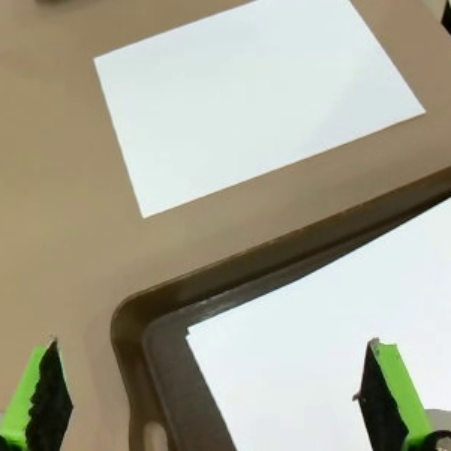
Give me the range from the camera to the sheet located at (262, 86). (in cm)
Approx. 54.5 centimetres
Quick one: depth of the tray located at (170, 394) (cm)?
Approx. 42.1 centimetres
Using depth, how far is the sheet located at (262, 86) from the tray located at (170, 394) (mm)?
Approx. 313 millimetres
